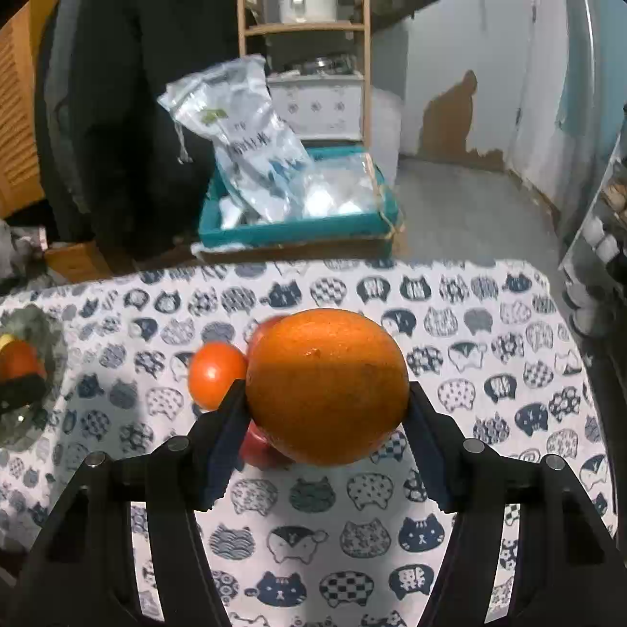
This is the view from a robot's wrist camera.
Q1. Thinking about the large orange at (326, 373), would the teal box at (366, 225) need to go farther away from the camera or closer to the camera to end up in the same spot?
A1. closer

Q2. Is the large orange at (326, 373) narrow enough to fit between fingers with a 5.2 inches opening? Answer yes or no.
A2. yes

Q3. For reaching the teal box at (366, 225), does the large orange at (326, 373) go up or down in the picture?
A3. up

